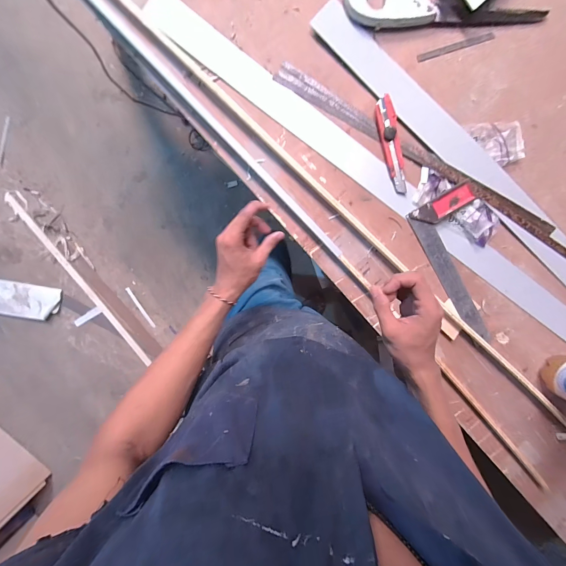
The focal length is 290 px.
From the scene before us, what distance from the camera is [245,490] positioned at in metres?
0.18

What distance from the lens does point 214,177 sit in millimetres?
1293

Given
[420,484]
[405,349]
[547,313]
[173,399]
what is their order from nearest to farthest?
[420,484], [405,349], [173,399], [547,313]

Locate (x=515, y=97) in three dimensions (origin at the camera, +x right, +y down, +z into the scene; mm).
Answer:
(425, -337, 511)

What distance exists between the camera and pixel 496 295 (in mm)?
555

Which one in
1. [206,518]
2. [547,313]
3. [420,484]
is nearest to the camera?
[206,518]

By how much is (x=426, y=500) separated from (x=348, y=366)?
18.5 cm

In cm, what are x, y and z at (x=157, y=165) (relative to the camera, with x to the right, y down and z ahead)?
(-56.3, -53.1, 132.6)

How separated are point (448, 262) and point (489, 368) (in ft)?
0.78

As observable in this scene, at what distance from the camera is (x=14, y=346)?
54.54 inches

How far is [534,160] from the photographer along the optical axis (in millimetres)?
519

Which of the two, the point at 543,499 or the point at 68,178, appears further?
the point at 68,178

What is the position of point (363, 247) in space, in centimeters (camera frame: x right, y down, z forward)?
(15.5, -6.7, 54.2)

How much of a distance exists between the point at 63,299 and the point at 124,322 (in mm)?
296

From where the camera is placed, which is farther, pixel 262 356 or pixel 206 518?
pixel 262 356

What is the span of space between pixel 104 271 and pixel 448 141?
1.48m

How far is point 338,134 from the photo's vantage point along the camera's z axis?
524mm

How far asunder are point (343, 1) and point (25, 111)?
1.53 meters

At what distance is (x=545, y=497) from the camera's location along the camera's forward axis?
601mm

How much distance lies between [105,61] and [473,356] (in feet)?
5.55

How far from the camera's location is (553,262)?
1.776 ft

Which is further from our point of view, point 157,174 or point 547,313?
point 157,174

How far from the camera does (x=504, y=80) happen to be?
1.648 feet
